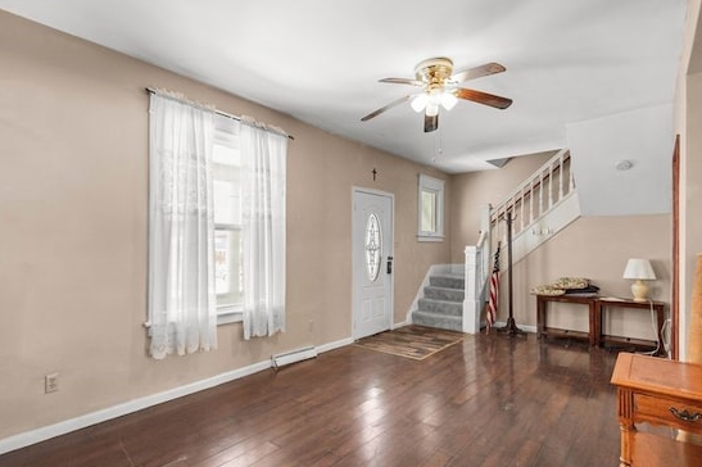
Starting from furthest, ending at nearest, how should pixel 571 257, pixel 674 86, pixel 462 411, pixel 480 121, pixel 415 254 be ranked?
pixel 415 254 → pixel 571 257 → pixel 480 121 → pixel 674 86 → pixel 462 411

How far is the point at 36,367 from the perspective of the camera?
7.80ft

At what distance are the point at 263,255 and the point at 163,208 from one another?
1.09 m

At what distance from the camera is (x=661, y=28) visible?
104 inches

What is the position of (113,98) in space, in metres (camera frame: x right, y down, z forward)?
(-1.82, -1.03, 2.80)

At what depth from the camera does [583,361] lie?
4.36 meters

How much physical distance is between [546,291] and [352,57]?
4.07 m

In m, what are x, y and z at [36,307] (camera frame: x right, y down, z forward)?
(-2.09, 0.49, 2.39)

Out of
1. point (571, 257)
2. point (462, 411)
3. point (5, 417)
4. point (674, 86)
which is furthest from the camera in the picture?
point (571, 257)

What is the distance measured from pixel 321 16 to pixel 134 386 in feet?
9.93

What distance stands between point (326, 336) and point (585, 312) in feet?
11.7

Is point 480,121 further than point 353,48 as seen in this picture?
Yes

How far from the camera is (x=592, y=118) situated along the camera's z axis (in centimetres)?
438

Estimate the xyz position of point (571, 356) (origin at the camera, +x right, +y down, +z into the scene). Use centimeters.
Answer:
(258, 144, 455)

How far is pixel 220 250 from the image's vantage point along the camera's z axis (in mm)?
3561

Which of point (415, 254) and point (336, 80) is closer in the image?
point (336, 80)

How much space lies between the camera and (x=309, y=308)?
14.6ft

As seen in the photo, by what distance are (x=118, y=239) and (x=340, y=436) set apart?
218cm

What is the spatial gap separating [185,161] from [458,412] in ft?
9.84

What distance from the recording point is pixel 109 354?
2.72 meters

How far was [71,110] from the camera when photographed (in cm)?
257

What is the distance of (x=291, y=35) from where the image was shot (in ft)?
8.60

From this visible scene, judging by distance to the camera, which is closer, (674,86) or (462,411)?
(462,411)
